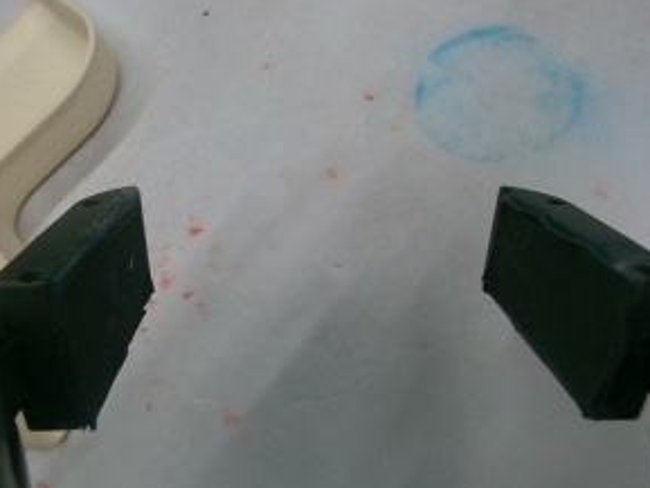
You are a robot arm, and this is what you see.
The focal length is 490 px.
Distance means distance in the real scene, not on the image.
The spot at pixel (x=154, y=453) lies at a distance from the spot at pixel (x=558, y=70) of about 6.1 in.
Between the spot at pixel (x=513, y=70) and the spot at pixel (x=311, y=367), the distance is 4.1 in.
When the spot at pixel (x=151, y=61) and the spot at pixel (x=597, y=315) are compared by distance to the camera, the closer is the spot at pixel (x=597, y=315).
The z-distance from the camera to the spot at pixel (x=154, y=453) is 4.9 in.
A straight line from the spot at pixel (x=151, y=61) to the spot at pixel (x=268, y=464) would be 6.0 in long.
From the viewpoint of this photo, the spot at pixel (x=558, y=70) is 5.7 in away.
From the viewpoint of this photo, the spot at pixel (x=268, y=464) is 4.6 in away.
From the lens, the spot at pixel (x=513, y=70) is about 5.8 in away.
